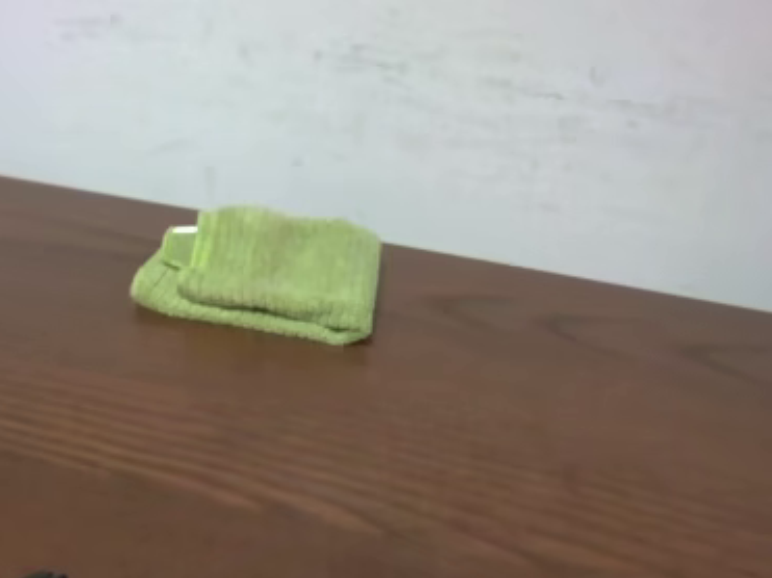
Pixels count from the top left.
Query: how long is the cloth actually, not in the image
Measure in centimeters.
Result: Somewhere around 16.0 cm.
